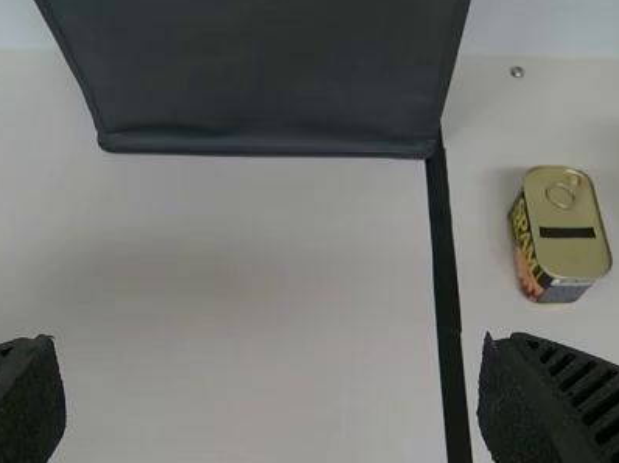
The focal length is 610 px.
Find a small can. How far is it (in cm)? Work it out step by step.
Location: (554, 219)
Endpoints: (549, 167), (569, 302)
Apparent span = √((569 - 549)² + (302 - 167)²) = 136 px
True span ≈ 11.0 cm
Depth = focal length · true span / apparent span = 610 · 11.0 / 136 = 49.3 cm
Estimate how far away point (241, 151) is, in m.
0.534
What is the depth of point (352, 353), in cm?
46.1
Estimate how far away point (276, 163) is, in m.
0.535
